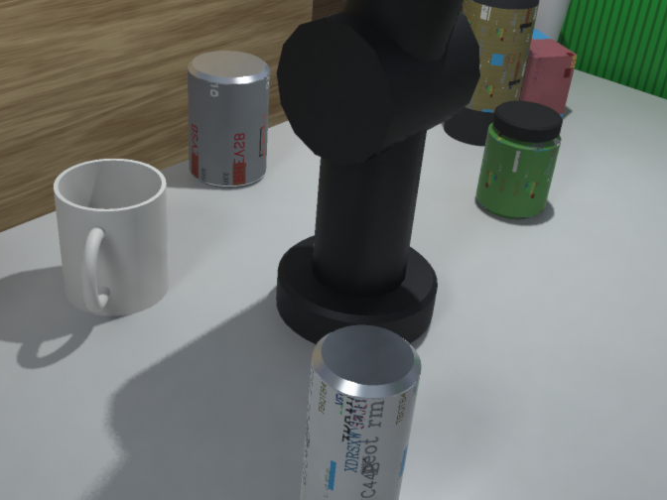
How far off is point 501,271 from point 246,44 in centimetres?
76.8

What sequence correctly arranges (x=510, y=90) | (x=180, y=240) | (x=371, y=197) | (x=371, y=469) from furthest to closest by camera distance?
(x=510, y=90)
(x=180, y=240)
(x=371, y=197)
(x=371, y=469)

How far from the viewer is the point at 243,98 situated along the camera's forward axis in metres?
0.764

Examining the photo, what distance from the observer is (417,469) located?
0.535m

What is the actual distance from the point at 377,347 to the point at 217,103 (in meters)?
0.405

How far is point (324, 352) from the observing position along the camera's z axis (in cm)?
41.4

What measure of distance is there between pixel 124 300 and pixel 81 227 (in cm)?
6.6

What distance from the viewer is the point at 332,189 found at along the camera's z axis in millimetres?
588

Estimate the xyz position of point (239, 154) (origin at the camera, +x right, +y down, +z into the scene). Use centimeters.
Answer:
(-8.6, -8.8, 79.2)

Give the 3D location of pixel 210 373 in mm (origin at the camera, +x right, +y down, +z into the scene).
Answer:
(-84, 85, 595)

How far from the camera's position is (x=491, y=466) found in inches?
21.33

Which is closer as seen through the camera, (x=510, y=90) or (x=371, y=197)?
(x=371, y=197)

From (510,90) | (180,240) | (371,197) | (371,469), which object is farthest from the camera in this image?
(510,90)

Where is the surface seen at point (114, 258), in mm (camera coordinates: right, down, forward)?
(-155, 6, 612)

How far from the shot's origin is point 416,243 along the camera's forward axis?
757mm

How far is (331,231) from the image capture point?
0.605 metres

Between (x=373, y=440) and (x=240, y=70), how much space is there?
44.8cm

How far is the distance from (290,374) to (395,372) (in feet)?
0.673

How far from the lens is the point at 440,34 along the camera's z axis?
521mm

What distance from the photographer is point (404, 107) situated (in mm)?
519

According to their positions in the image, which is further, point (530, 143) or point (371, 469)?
point (530, 143)

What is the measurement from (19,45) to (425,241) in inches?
23.71

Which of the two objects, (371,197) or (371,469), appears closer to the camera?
(371,469)
